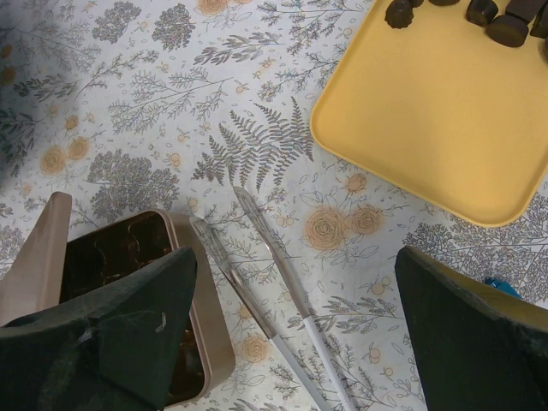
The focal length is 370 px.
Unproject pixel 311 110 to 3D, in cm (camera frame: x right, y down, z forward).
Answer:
(4.1, -10.3, 39.9)

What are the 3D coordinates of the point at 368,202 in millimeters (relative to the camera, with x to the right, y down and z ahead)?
(95, -3, 366)

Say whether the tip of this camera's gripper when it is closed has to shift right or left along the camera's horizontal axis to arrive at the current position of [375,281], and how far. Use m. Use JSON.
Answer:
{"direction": "right", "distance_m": 0.090}

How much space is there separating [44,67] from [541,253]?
0.635 metres

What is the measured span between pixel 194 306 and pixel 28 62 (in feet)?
1.434

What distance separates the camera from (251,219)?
398mm

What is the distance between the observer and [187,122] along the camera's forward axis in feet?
1.450

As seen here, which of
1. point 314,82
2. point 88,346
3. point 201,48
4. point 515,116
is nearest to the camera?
point 88,346

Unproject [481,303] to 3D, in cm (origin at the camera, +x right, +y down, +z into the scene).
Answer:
(4.9, 2.3, 8.3)

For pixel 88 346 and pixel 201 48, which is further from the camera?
pixel 201 48

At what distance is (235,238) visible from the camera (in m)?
0.402

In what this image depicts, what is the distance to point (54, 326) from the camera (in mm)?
73

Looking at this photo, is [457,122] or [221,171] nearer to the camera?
[457,122]

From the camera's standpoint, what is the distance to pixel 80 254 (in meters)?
0.401

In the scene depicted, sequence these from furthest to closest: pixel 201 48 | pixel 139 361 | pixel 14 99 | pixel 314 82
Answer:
pixel 14 99 → pixel 201 48 → pixel 314 82 → pixel 139 361

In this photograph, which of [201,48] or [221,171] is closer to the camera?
[221,171]

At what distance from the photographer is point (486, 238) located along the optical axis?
0.328 metres

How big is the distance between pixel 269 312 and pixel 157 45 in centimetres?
35.2

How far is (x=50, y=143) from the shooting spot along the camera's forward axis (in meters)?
0.500

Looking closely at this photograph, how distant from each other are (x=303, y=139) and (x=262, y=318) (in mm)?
189

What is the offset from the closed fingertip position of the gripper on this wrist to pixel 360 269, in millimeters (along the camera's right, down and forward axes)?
(77, 43, 209)

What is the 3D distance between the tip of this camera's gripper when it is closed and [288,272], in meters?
0.217

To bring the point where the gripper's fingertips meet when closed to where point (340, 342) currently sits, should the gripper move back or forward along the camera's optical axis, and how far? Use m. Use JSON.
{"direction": "forward", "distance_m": 0.205}

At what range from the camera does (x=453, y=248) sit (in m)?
0.336

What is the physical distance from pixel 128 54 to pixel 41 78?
0.448 ft

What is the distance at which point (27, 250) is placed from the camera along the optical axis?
13.65 inches

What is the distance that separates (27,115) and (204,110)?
0.265 m
